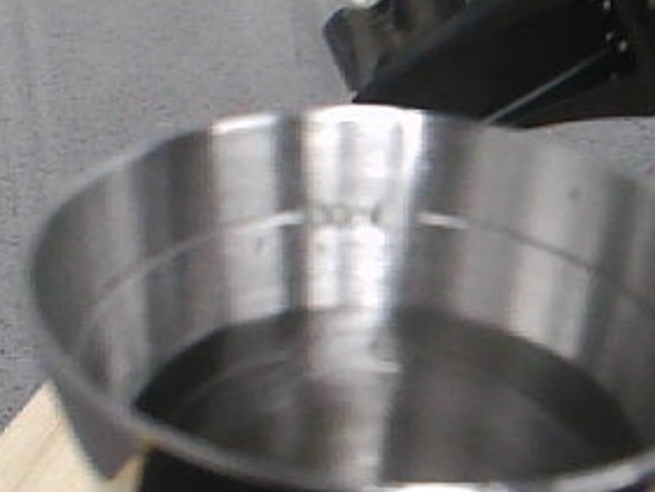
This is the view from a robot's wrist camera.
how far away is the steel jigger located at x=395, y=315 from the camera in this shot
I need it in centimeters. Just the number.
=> 11.5
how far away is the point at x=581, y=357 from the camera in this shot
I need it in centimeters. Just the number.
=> 10.6
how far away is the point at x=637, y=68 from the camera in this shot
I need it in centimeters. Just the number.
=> 27.0
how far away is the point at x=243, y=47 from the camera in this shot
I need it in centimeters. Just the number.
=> 66.6
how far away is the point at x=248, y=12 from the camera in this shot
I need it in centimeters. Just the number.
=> 71.8
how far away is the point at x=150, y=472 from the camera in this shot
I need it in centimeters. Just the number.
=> 6.6
